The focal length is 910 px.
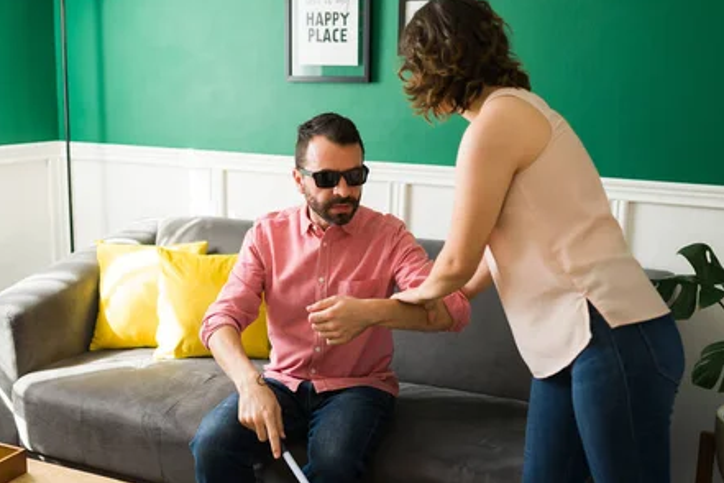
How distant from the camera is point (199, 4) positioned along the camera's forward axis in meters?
3.35

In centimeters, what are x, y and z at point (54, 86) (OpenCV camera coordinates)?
(-126, -64, 369)

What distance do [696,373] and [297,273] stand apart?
40.7 inches

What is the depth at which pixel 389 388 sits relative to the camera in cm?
233

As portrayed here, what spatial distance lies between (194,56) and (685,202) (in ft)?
5.95

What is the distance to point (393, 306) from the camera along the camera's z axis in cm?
189

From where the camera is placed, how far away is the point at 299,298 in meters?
2.29

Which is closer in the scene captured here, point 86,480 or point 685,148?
point 86,480

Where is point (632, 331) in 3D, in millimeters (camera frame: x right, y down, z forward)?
(490, 162, 1659)

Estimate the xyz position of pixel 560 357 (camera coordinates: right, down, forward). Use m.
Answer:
(0.37, 0.22, 1.72)

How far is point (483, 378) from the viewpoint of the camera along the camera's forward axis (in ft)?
8.60

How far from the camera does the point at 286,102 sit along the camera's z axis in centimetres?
326

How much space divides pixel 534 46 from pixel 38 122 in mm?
1995

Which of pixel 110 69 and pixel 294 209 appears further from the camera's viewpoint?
pixel 110 69

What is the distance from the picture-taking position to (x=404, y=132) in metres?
3.08

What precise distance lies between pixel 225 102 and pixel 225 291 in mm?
1252

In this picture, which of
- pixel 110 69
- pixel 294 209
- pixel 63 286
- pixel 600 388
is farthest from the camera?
pixel 110 69

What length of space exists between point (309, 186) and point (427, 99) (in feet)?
1.77

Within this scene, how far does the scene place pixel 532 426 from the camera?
6.08 feet

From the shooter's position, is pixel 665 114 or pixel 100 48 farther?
pixel 100 48

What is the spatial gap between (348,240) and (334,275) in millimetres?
96

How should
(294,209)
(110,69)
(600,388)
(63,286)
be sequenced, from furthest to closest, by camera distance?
(110,69), (63,286), (294,209), (600,388)

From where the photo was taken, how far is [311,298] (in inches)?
89.8
